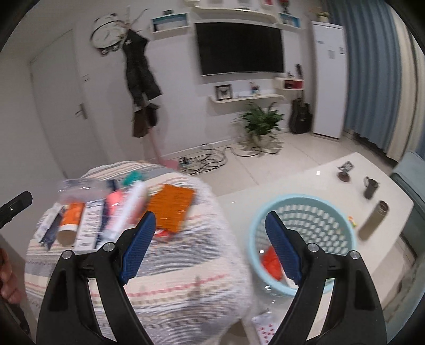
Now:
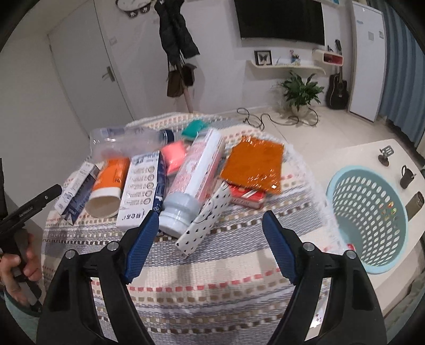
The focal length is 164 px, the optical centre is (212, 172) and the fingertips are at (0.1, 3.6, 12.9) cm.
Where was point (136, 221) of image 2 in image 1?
[86, 247]
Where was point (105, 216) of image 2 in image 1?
[69, 244]
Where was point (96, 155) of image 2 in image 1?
[62, 200]
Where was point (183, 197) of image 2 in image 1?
[112, 233]
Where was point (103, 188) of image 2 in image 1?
[67, 224]
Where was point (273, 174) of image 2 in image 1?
[178, 216]
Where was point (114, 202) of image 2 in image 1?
[74, 235]
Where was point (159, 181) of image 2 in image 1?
[102, 221]
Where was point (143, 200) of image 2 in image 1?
[92, 234]
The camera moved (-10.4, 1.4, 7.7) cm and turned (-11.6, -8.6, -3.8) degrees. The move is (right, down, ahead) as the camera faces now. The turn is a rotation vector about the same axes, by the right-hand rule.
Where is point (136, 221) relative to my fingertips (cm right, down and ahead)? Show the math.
In image 1: (86, 247)
Lens distortion: too large to triangulate
Estimated depth ≈ 17.4 cm
Right of the camera ≈ -9.0 cm
Down from the camera ≈ 5.8 cm
From the fingertips = (right, down, depth) − fingertips = (-9.0, 5.8, 17.4) − (0.1, 3.6, 12.9) = (-9.1, 2.2, 4.5) cm
Between the fingers? no
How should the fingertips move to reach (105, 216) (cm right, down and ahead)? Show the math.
In image 1: (69, 244)
Lens distortion: too large to triangulate
Estimated depth ≈ 21.7 cm
Right of the camera ≈ -17.3 cm
Down from the camera ≈ 7.1 cm
From the fingertips = (right, down, depth) − fingertips = (-17.3, 7.1, 21.7) − (0.1, 3.6, 12.9) = (-17.4, 3.5, 8.8) cm
Between the fingers? no
